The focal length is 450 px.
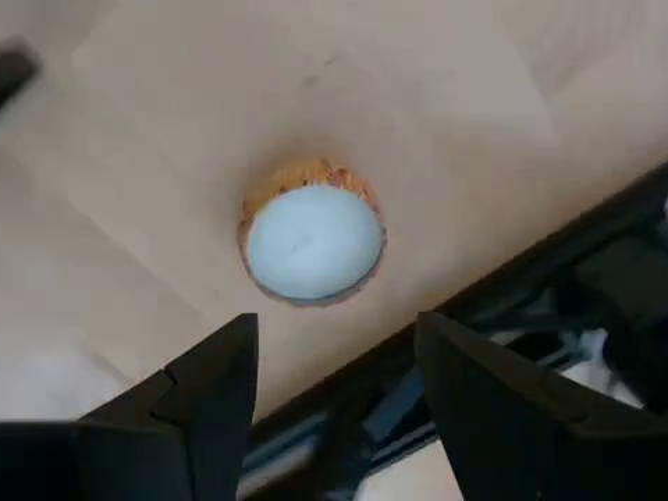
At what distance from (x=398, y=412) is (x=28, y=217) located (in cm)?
21.9

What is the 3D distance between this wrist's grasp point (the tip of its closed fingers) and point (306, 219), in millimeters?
89

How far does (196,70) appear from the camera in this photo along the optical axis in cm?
17.6

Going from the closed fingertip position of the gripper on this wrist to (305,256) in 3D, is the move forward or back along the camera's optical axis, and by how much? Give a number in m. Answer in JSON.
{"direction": "forward", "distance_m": 0.089}

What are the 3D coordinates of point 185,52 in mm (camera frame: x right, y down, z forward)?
(-58, -78, 172)

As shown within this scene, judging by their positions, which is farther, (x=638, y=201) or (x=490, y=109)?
(x=638, y=201)

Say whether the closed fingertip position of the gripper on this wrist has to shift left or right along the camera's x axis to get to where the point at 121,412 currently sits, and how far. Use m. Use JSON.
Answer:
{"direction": "left", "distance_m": 0.029}

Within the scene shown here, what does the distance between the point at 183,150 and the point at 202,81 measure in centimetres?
3.1

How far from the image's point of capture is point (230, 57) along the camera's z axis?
177 millimetres

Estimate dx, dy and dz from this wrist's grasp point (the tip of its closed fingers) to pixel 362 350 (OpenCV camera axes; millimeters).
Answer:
(16, 40, 161)

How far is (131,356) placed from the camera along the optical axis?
0.795 feet

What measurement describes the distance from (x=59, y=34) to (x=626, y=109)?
0.814 feet

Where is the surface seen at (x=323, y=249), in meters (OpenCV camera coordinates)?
(-0.005, 0.000, 0.200)

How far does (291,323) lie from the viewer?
25.1 cm

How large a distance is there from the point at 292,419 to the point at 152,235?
14.5 centimetres

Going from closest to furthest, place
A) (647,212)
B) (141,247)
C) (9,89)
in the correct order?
(9,89)
(141,247)
(647,212)

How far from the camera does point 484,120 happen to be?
0.212 meters

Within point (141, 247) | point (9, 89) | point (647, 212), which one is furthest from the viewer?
point (647, 212)

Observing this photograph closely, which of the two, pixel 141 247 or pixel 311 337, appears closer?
pixel 141 247

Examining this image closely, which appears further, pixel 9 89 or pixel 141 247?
pixel 141 247

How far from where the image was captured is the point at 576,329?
251 millimetres

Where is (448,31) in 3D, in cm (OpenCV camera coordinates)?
(4.7, -9.0, 18.9)

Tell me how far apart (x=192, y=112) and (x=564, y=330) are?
223 millimetres

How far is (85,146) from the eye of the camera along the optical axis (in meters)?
0.182

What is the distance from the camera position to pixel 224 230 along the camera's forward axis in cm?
21.4

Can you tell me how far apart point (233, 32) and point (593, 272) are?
19.8 centimetres

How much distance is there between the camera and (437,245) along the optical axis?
0.242 meters
